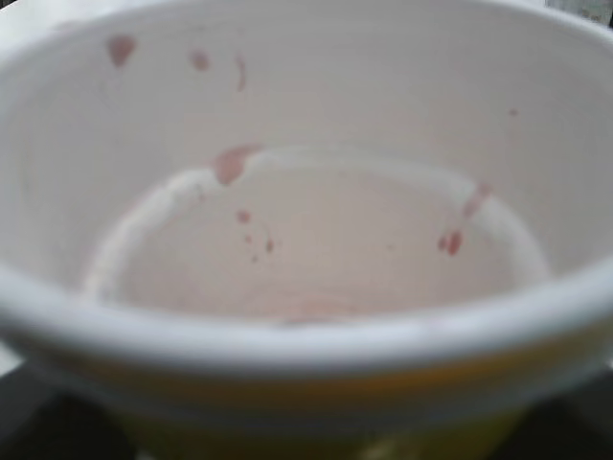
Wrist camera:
Q1. Estimate the true distance between the surface at (588, 427) and the surface at (31, 409).
A1. 7.6 cm

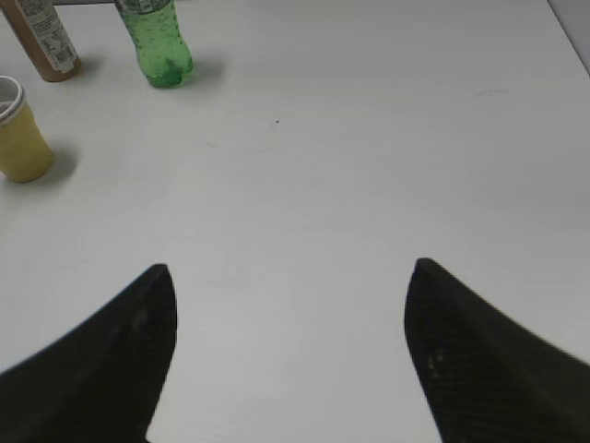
Q2. Estimate the true distance between the surface at (175, 231) and the surface at (375, 162).
A2. 19.8 cm

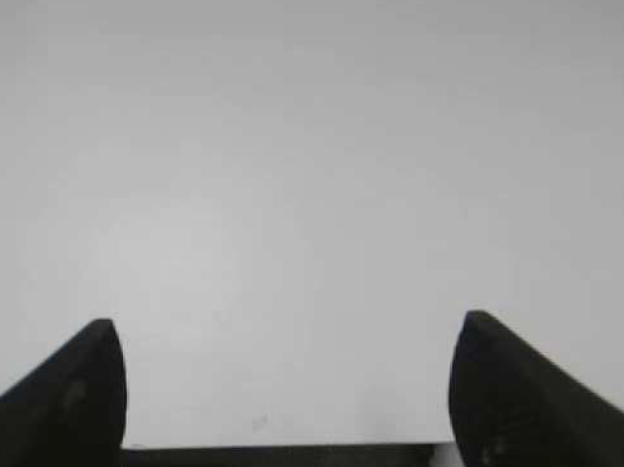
Q3. Estimate the true distance between the surface at (472, 306) and the surface at (547, 102).
A3. 11.8 cm

